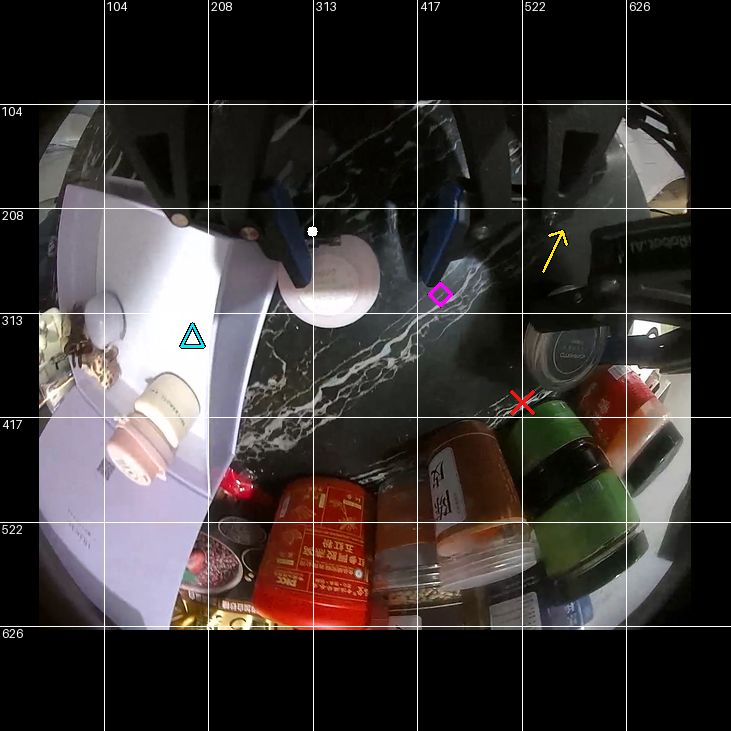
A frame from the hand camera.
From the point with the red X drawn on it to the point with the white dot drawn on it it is 19.6cm.
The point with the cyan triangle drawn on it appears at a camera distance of 15.5cm.
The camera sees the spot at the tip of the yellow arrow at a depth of 11.0cm.
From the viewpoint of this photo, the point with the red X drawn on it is 17.3cm away.
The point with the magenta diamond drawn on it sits 13.9cm from the camera.
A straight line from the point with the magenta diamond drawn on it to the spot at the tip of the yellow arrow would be 10.3cm long.
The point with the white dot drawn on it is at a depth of 12.4cm.
